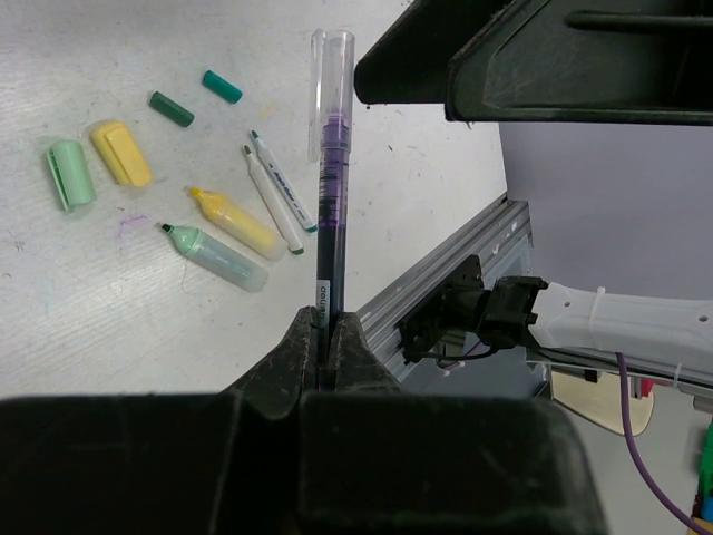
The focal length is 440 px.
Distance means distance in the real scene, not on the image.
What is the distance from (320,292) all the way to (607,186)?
69.9cm

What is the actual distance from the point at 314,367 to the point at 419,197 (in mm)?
496

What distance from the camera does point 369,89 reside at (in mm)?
152

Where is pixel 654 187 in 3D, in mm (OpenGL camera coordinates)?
(455, 125, -643)

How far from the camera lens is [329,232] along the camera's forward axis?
0.143m

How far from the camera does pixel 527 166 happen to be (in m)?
0.752

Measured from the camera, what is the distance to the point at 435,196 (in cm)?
59.1

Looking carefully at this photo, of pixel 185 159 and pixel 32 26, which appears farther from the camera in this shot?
pixel 185 159

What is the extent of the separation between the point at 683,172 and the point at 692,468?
8.017ft

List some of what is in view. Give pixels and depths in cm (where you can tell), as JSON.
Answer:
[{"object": "green cap", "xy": [69, 173], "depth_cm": 27.6}, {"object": "clear glossy cap", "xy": [331, 67]}, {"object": "pen", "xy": [329, 212], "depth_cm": 14.4}, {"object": "table", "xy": [67, 323], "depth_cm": 29.7}, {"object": "ribbed bare-metal rail", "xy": [446, 262], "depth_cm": 63.0}]

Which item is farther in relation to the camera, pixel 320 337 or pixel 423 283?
pixel 423 283

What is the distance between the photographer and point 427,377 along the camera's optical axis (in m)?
0.626

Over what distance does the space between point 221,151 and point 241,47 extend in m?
0.091

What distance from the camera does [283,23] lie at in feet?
1.297

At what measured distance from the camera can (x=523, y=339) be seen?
1.694 ft

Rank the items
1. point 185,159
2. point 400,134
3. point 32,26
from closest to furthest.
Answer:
point 32,26
point 185,159
point 400,134

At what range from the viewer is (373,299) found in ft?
1.725

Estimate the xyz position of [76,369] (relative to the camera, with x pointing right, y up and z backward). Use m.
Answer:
(-0.191, -0.069, -0.304)
